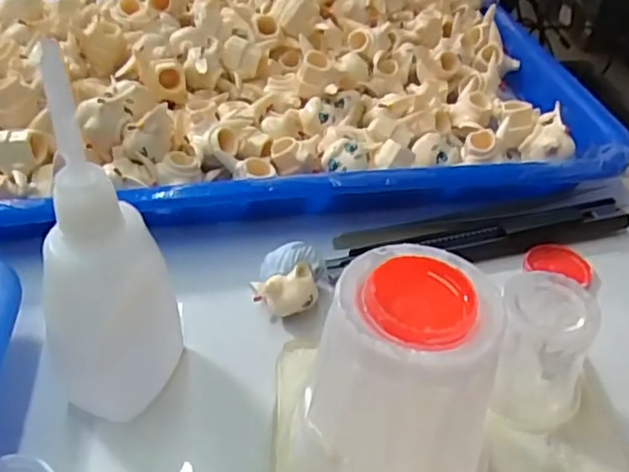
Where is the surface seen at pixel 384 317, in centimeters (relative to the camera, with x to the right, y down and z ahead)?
(1.6, 1.8, 14.1)

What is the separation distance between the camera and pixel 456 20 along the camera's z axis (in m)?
0.373

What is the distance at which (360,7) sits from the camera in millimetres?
352

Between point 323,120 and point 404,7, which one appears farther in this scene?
point 404,7

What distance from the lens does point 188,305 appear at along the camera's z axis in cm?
24.1

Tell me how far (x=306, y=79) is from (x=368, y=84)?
0.134ft

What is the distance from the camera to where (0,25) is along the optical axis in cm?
32.3

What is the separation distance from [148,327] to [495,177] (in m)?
0.160

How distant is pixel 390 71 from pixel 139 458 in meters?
0.232

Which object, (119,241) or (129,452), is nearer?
(119,241)

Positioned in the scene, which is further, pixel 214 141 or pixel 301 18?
pixel 301 18

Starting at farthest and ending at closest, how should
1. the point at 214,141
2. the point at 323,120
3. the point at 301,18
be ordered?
the point at 301,18 > the point at 323,120 > the point at 214,141

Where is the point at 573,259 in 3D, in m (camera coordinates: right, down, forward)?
(0.106, 0.010, 0.265)

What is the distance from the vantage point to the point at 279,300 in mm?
226

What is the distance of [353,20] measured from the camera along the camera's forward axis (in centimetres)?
34.5

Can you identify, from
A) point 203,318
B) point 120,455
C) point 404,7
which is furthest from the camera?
point 404,7

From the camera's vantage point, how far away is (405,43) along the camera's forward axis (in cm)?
35.2

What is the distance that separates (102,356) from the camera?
0.588 feet

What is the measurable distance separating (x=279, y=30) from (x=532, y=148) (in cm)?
14.1

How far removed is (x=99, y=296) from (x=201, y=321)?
0.229ft

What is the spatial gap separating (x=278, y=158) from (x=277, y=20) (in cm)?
10.5

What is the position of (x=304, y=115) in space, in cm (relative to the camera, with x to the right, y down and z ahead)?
(-0.5, -5.7, 30.2)

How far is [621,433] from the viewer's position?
0.202m
